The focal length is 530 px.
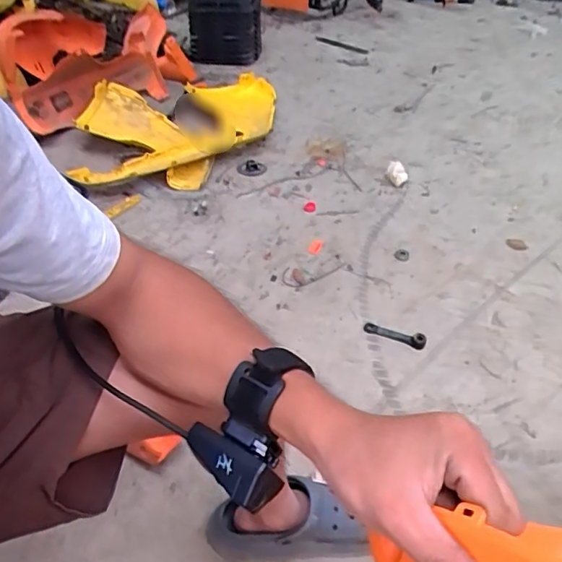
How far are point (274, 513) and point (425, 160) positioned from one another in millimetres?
1134

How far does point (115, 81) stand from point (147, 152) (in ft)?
1.136

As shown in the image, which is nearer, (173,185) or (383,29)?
(173,185)

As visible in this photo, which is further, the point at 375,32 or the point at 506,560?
the point at 375,32

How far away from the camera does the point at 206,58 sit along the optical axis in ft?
6.087

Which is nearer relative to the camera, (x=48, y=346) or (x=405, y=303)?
(x=48, y=346)

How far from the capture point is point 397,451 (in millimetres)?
285

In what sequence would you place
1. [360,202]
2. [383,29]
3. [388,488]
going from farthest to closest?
[383,29]
[360,202]
[388,488]

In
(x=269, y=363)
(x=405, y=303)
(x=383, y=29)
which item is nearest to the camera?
(x=269, y=363)

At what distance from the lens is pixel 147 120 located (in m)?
1.576

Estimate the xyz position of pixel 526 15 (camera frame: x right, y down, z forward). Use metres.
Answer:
(1.087, -1.173, 2.346)

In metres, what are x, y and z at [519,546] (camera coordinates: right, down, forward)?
(0.108, 0.120, 0.240)

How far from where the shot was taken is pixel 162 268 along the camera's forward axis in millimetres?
412

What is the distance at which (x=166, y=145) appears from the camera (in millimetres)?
1501

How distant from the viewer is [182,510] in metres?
0.806

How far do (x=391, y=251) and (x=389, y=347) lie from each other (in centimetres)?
28.4

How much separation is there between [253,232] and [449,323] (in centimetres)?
49.3

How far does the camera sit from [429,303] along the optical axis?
3.705 feet

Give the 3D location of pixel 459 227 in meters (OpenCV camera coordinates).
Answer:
(0.450, -0.135, 1.335)

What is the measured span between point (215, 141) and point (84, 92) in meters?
0.463

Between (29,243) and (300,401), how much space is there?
18.9 cm

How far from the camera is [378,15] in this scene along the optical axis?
207.8 cm

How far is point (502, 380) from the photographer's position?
39.59 inches
